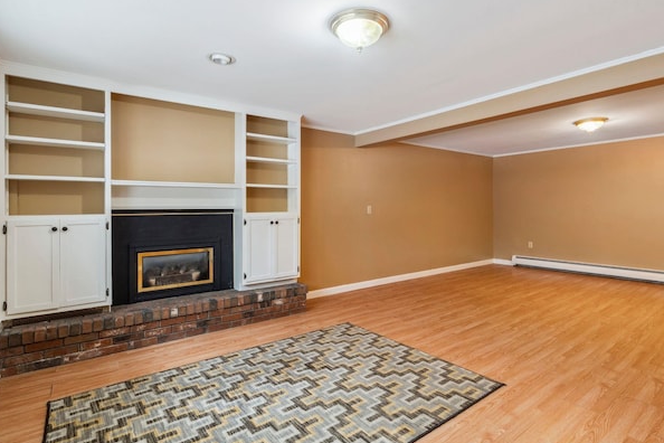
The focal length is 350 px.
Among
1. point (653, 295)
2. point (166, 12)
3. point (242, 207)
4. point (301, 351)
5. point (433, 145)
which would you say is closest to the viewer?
point (166, 12)

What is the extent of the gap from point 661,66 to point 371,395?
2.95m

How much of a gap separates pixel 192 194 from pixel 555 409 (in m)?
3.63

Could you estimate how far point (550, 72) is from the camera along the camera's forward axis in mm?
2722

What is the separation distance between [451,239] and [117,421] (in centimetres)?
575

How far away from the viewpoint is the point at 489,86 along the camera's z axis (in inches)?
121

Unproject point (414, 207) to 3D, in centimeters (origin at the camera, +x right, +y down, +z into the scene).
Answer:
(141, -24, 598)

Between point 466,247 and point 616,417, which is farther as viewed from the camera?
point 466,247

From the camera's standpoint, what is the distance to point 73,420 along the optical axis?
6.99 ft

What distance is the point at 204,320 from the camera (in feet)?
11.6

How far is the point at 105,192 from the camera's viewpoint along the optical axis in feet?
10.4

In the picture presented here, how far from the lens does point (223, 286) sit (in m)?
4.01

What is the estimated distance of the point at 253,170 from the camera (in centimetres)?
422

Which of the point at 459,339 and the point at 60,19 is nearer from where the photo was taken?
the point at 60,19

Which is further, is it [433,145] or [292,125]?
[433,145]

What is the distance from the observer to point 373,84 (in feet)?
10.3

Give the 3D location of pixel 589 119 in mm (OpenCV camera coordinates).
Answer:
(3188, -1265, 4249)

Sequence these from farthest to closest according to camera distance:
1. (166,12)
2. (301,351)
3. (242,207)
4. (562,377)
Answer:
1. (242,207)
2. (301,351)
3. (562,377)
4. (166,12)

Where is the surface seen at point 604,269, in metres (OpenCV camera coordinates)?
(4.69, 0.82, 5.95)

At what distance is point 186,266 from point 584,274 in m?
6.46

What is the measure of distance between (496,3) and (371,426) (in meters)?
2.44

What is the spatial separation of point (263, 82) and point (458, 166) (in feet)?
15.5

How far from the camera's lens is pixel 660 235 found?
5379 mm
